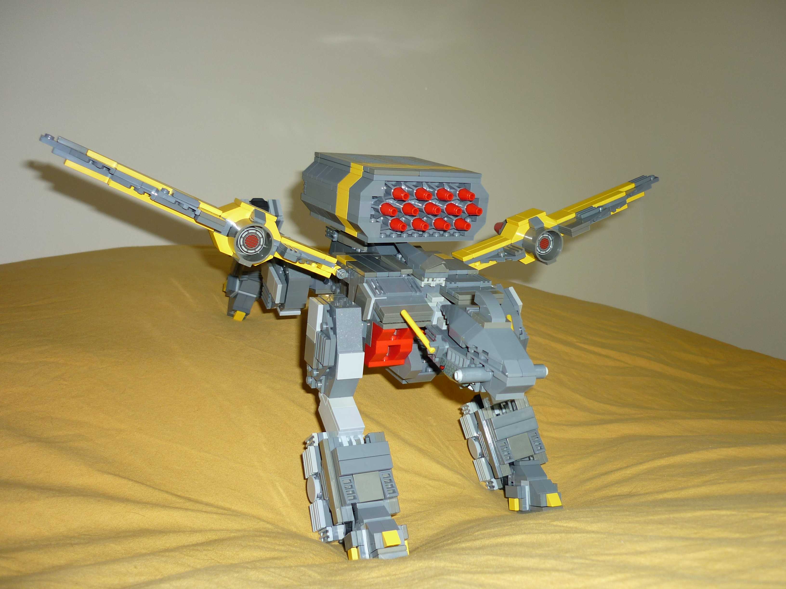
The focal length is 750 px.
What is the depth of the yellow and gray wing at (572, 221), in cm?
56.6
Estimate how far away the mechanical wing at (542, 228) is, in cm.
56.6
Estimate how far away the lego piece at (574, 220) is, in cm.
56.6
